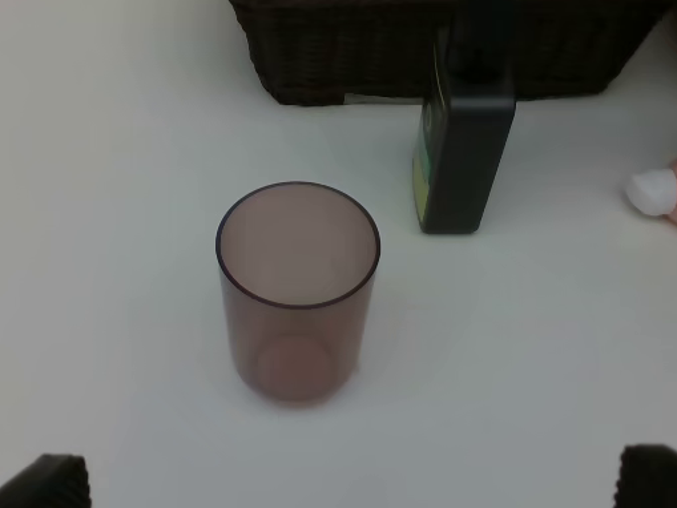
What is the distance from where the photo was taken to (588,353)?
1.503 feet

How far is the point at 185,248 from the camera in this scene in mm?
498

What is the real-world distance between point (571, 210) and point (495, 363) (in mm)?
140

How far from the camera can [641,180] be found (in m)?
0.524

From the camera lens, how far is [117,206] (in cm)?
51.8

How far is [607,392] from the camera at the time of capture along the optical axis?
441 millimetres

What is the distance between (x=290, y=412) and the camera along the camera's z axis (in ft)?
1.395

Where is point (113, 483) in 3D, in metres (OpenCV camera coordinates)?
(-0.110, 0.113, 0.393)

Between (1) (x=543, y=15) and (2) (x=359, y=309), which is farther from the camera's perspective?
(1) (x=543, y=15)

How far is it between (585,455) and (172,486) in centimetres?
21.0

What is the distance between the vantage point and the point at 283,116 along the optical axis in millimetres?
587

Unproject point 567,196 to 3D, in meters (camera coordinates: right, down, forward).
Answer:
(0.153, -0.038, 0.544)

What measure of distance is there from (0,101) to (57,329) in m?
0.213

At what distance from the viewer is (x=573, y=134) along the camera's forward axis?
587 mm

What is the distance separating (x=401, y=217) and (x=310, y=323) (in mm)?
184

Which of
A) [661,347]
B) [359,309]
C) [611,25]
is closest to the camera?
[359,309]

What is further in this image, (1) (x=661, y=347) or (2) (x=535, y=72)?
(2) (x=535, y=72)

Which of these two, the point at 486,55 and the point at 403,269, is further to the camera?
the point at 403,269

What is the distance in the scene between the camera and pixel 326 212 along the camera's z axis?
1.275 feet

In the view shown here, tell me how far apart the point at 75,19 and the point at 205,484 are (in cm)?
41.8

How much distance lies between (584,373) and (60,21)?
1.564 feet

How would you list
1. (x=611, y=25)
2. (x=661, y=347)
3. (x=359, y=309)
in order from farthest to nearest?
(x=611, y=25), (x=661, y=347), (x=359, y=309)

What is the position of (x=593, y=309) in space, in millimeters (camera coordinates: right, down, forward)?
(151, 33, 481)
